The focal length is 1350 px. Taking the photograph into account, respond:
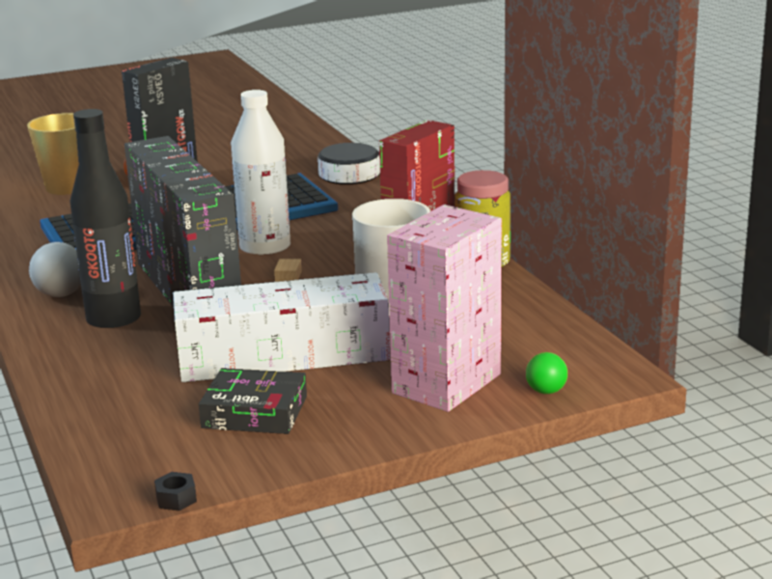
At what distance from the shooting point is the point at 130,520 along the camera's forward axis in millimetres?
1120

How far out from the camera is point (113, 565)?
2423mm

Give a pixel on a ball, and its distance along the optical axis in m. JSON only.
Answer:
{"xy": [546, 372], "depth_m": 1.270}

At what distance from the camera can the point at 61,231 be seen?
1.68 meters

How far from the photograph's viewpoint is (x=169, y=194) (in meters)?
1.41

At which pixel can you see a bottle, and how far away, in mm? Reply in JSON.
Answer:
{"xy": [102, 230], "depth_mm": 1410}

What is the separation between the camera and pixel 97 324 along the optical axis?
4.781 feet

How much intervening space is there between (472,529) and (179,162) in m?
1.23

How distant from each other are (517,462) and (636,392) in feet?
4.67

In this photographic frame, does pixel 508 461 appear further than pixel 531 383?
Yes

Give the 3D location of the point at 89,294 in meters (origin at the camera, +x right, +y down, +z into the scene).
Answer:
(-0.317, 0.006, 1.446)

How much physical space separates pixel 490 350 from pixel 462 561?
3.852 ft

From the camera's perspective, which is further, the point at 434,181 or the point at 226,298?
the point at 434,181

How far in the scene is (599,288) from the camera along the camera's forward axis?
3074 millimetres

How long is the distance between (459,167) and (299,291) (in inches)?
118.02

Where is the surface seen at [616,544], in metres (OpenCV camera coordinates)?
(0.414, 0.459, 2.432)

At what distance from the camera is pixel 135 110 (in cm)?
178.2

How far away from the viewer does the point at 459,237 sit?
122.3 centimetres

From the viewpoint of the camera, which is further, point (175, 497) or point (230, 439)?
point (230, 439)
